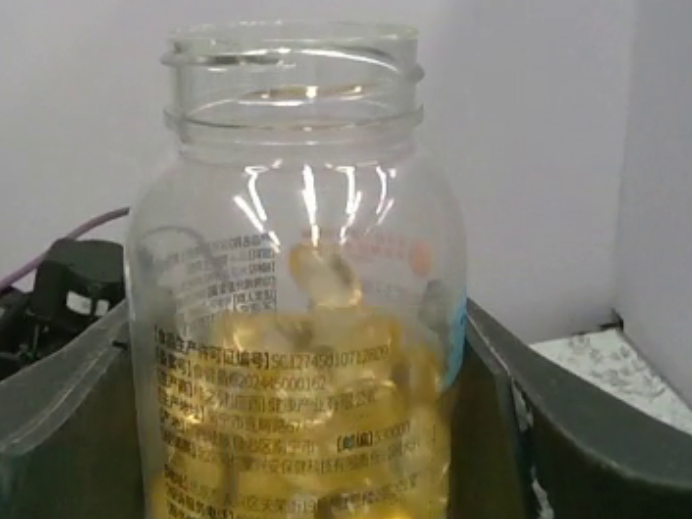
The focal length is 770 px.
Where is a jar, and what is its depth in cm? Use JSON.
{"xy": [298, 243], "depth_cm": 10.0}
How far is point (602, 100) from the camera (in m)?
0.954
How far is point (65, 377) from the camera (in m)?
0.098
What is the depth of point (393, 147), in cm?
10.8
